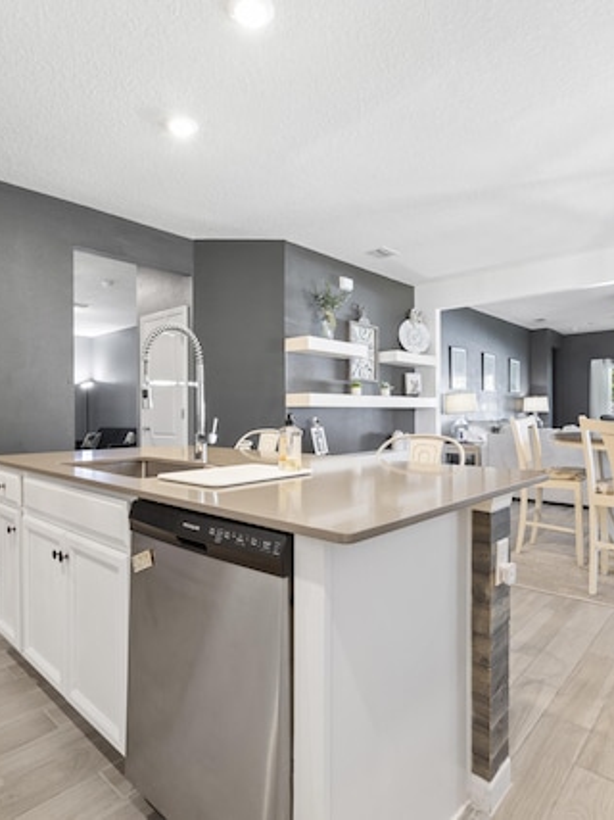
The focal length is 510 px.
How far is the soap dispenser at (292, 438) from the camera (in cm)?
180.0
